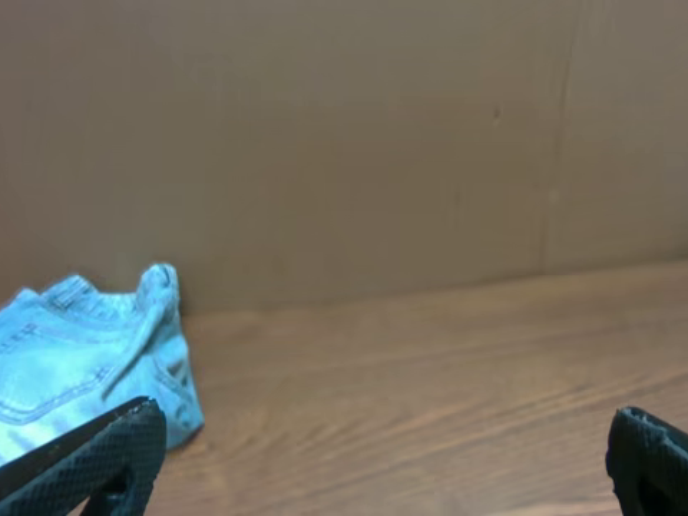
**How far is the brown cardboard wall at column 389, row 129 away from the spot at column 60, row 149?**
Approx. 37 cm

**how much farther is the spot at column 376, row 172 compared to the spot at column 406, row 430**
Approx. 18 cm

**I need to know: is the spot at column 601, row 265 over 100 cm from the camera?**
No

**the depth at the brown cardboard wall at column 389, row 129?**
Approx. 57 cm

**Give me the depth of the spot at column 60, row 149.**
Approx. 54 cm

**For the log: distance between the spot at column 416, row 301 and the spot at column 376, row 172?**
Approx. 19 cm

**Does the spot at column 9, row 55 lie beyond 70 cm of the camera?**
No

**I need the actual distance from the spot at column 337, row 32 to the spot at column 9, row 55, not the on-screen one.**
Approx. 33 cm

